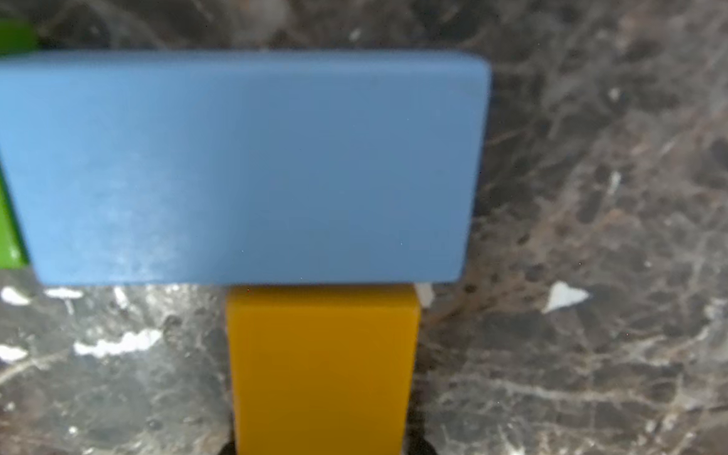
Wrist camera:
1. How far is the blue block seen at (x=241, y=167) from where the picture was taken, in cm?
The depth is 5.2 centimeters.
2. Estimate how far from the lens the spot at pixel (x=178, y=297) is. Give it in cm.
About 7.6 centimeters.
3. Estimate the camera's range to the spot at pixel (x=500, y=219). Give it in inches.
I'd say 3.0 inches.
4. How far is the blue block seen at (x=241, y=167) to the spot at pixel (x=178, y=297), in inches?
Just about 1.4 inches.
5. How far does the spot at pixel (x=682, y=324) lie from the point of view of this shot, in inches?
It's 3.6 inches away.
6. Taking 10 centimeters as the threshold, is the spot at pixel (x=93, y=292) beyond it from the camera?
No
